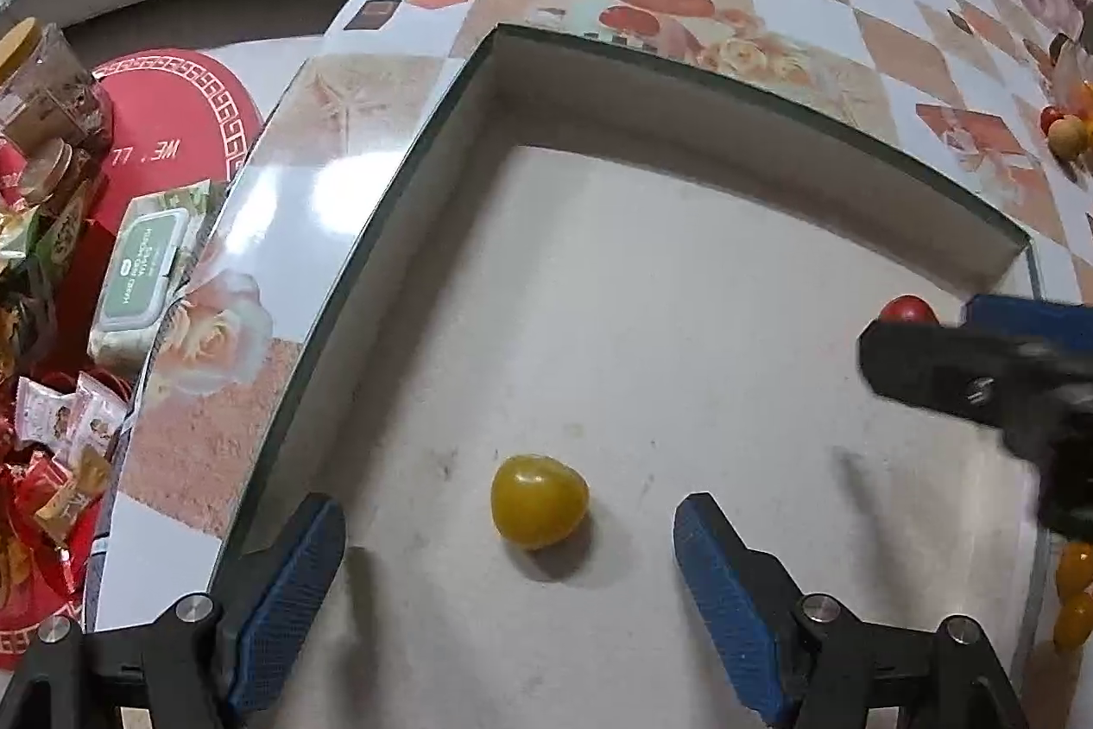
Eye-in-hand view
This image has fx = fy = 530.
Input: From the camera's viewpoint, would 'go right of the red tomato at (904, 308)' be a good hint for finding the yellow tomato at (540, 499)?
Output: no
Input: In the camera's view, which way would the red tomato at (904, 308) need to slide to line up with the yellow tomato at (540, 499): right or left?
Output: left
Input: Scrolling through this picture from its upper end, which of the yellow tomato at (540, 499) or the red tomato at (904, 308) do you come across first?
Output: the red tomato
